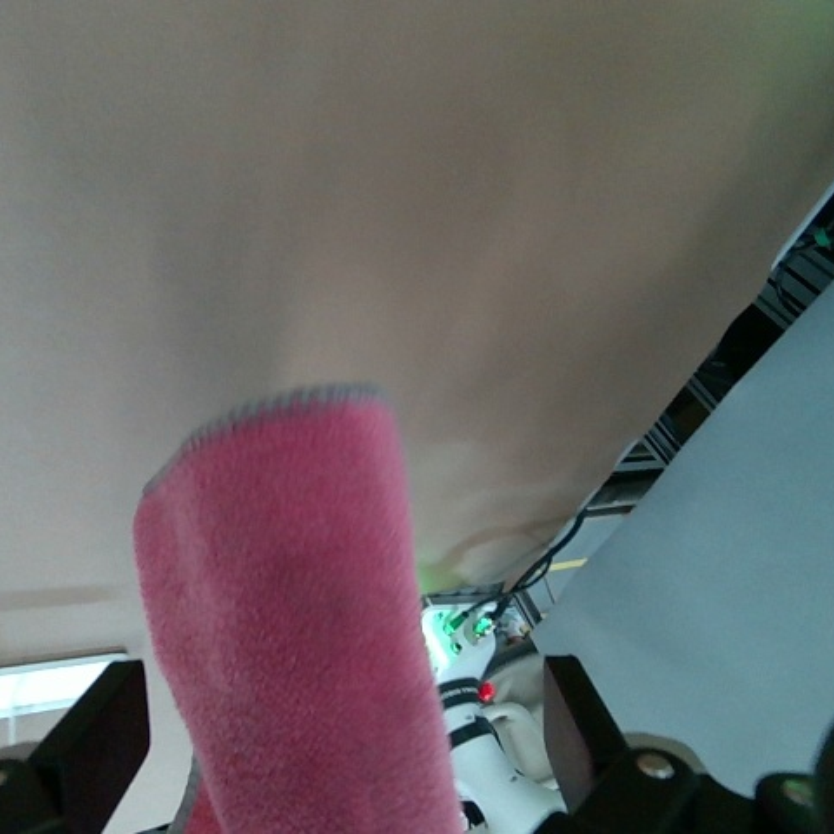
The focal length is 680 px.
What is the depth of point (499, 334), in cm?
62.3
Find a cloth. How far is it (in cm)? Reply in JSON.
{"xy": [294, 608], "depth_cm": 22.3}
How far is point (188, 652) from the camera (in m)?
0.230
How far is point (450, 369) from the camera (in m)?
0.635
